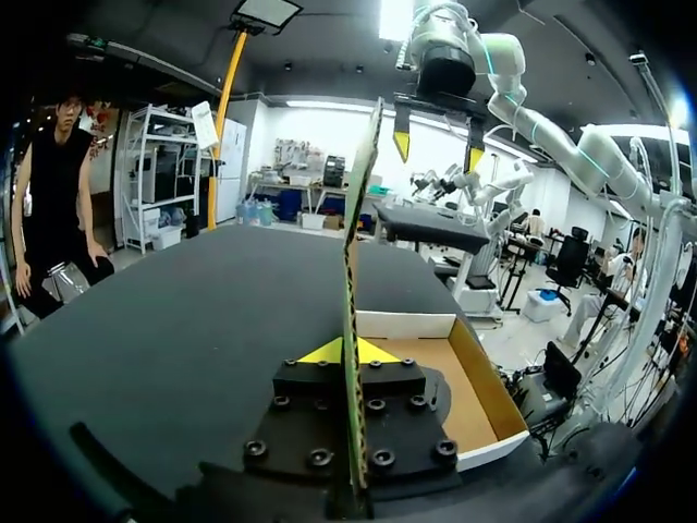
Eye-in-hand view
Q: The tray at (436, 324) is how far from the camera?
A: 10.9 in
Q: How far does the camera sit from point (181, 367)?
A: 6.7 in
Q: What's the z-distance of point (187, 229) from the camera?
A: 108.5 in
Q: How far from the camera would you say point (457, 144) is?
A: 168.1 in
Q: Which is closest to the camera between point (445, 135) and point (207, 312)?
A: Point (207, 312)
